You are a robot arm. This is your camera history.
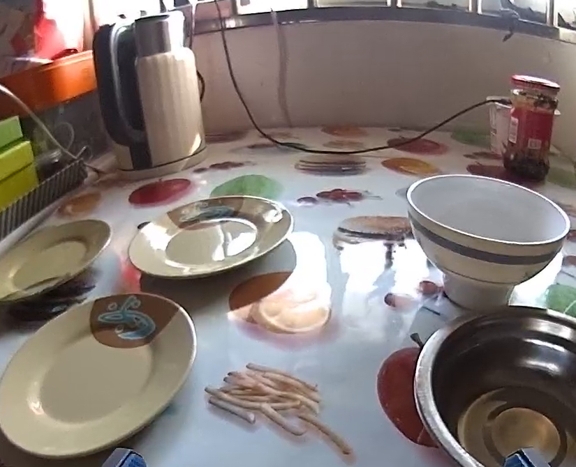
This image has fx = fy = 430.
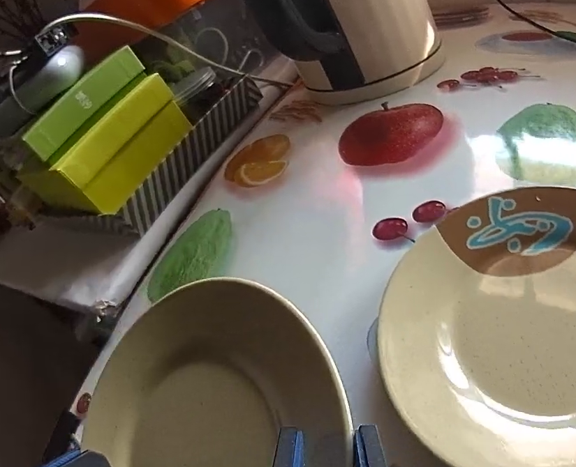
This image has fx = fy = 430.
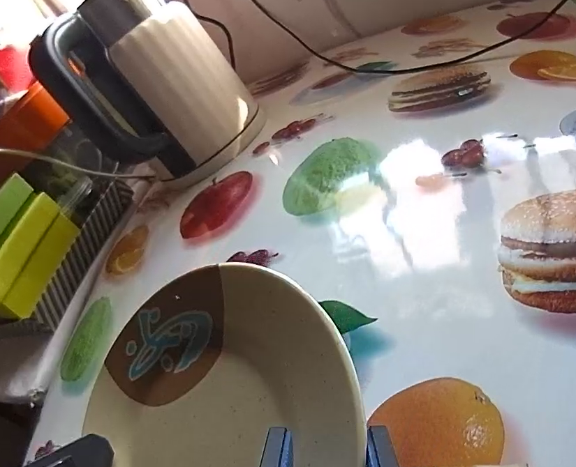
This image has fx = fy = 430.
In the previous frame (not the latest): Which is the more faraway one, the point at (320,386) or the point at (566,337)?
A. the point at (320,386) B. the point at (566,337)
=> B. the point at (566,337)
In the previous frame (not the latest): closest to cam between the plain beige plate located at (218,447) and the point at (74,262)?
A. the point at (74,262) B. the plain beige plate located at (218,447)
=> B. the plain beige plate located at (218,447)
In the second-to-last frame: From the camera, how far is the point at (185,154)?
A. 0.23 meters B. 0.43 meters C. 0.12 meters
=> B. 0.43 meters
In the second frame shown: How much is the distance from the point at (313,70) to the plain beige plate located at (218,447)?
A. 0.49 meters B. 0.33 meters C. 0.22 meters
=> B. 0.33 meters
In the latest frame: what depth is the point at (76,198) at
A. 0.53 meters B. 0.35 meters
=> A. 0.53 meters
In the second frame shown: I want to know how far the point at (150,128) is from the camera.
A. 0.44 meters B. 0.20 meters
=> A. 0.44 meters
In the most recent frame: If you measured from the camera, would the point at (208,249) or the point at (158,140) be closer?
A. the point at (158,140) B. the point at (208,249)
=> B. the point at (208,249)
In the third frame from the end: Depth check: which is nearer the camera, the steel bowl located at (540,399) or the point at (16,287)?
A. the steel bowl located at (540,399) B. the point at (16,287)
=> A. the steel bowl located at (540,399)
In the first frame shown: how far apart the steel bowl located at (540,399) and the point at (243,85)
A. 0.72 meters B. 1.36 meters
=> A. 0.72 meters
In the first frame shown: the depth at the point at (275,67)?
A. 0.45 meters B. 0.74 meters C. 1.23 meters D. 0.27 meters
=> B. 0.74 meters
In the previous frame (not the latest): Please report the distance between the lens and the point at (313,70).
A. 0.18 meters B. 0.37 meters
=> B. 0.37 meters
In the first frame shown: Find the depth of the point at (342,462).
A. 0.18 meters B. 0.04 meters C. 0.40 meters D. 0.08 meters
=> A. 0.18 meters
